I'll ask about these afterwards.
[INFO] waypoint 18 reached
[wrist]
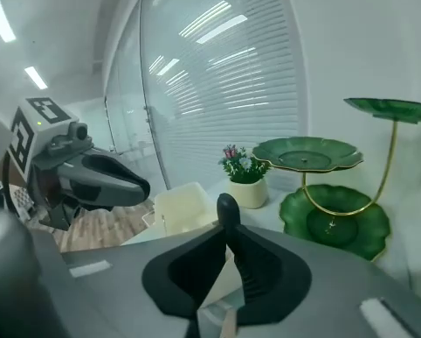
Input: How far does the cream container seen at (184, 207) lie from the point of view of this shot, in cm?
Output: Roughly 36.9 cm.
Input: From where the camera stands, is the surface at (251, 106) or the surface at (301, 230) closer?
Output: The surface at (301, 230).
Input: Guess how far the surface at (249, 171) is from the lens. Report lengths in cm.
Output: Roughly 35.0 cm.
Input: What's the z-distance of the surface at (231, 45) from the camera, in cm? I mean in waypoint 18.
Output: Roughly 35.8 cm.
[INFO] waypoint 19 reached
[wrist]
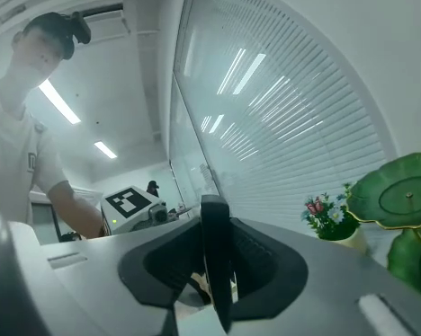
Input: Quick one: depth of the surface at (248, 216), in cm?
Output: Roughly 84.8 cm.
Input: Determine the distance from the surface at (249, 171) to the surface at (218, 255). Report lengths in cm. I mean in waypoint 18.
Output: Roughly 28.1 cm.
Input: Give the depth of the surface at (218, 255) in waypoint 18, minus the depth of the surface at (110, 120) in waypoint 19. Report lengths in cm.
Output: -283.5 cm.
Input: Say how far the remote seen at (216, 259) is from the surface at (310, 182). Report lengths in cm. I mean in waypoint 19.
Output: Roughly 44.0 cm.
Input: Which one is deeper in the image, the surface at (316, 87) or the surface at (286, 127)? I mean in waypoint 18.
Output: The surface at (286, 127).
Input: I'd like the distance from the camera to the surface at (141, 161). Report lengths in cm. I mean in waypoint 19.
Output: Roughly 452.1 cm.
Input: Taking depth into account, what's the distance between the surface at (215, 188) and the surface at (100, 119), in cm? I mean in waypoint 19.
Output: Roughly 343.8 cm.
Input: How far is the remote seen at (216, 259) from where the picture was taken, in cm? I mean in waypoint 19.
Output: Roughly 10.3 cm.
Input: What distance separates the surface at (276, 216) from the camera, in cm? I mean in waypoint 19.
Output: Roughly 60.3 cm.
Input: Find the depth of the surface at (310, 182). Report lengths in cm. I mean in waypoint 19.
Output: Roughly 39.2 cm.
